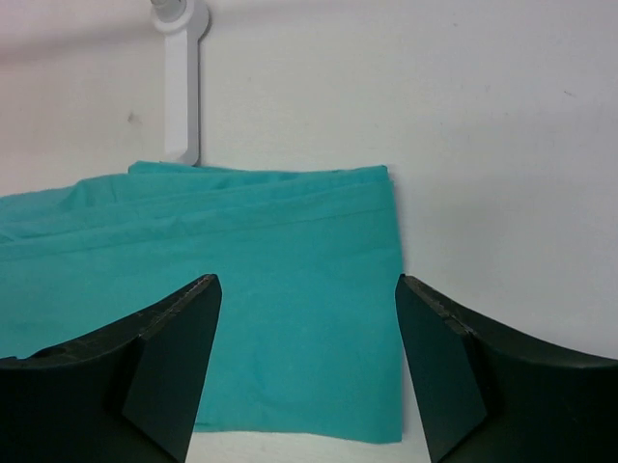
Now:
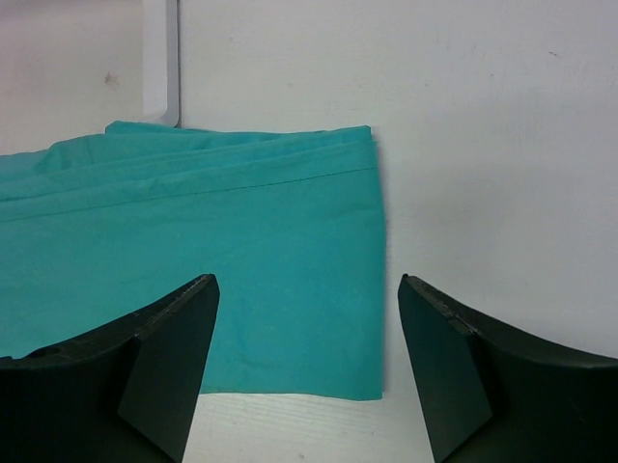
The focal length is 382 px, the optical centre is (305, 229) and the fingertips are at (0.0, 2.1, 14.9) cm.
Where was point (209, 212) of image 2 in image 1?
[228, 250]
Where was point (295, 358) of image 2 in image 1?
[314, 398]
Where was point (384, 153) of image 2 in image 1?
[401, 191]
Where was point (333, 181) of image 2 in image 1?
[350, 220]
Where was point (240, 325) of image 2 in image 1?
[259, 363]
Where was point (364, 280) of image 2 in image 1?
[381, 319]
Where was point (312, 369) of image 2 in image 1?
[330, 410]
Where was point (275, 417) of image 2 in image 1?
[293, 457]
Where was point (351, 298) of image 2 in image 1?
[368, 337]
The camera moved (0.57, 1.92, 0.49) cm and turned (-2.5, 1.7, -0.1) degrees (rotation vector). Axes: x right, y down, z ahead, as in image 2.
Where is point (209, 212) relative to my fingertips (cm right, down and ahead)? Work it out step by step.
Match in image 1: (228, 250)
Lens distortion: small
Corrected for the turn = (228, 250) rotated by (2.5, -1.7, 0.1) degrees = (216, 233)
Parallax in y = 233 - 212 = 21 px
Pixels from centre = 233 - 229 = 4 px
Depth = (focal length * move down - pixels from centre * move ahead) / parallax = (382 * 1.92 - 4 * 0.49) / 21 = (733.44 - 1.96) / 21 = 731.48 / 21 = 34.8 cm
Right of the camera = (x - centre x) * depth / focal length = (209 - 305) * 34.8 / 382 = -8.7 cm
Down from the camera = (y - centre y) * depth / focal length = (212 - 229) * 34.8 / 382 = -1.5 cm
From the fingertips = (right, down, depth) - fingertips = (-8.7, -1.5, 34.8) - (0.0, 2.1, 14.9) = (-8.7, -3.6, 19.9) cm
Between the fingers? no
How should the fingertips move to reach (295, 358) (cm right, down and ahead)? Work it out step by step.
Match in image 1: (314, 398)
Lens distortion: small
Corrected for the turn = (314, 398) rotated by (2.5, -1.7, 0.1) degrees = (302, 378)
Parallax in y = 378 - 358 = 20 px
Pixels from centre = 378 - 229 = 149 px
Depth = (focal length * move down - pixels from centre * move ahead) / parallax = (382 * 1.92 - 149 * 0.49) / 20 = (733.44 - 73.01) / 20 = 660.43 / 20 = 33.0 cm
Right of the camera = (x - centre x) * depth / focal length = (295 - 305) * 33.0 / 382 = -0.9 cm
Down from the camera = (y - centre y) * depth / focal length = (358 - 229) * 33.0 / 382 = 11.1 cm
From the fingertips = (right, down, depth) - fingertips = (-0.9, 11.1, 33.0) - (0.0, 2.1, 14.9) = (-0.9, 9.0, 18.1) cm
Between the fingers? no
